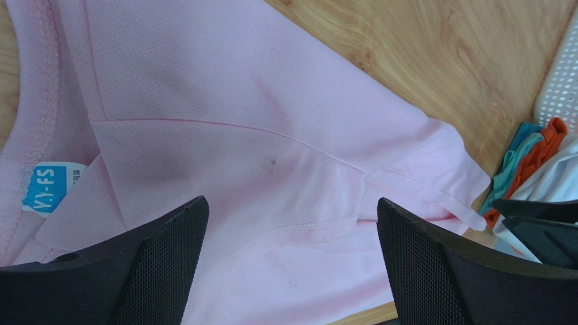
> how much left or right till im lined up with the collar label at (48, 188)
left: 10.9 cm
